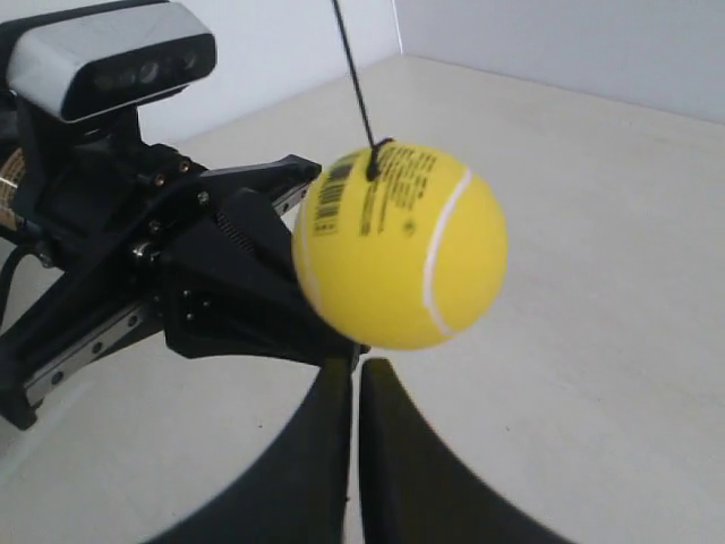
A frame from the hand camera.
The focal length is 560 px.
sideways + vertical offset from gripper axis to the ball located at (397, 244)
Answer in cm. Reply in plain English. 1 centimetre to the right and 3 centimetres up, then it's aligned.
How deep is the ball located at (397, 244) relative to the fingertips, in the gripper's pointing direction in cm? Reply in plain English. About 1 centimetre along the axis.
